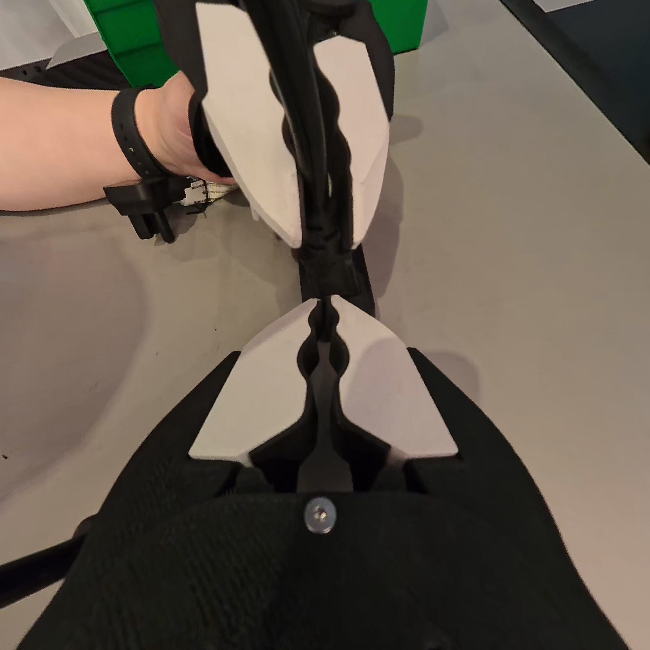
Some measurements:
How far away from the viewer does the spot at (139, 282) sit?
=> 204 mm
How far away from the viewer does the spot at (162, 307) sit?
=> 192 mm
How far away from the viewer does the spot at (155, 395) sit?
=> 166 mm
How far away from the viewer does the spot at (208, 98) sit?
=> 91 mm
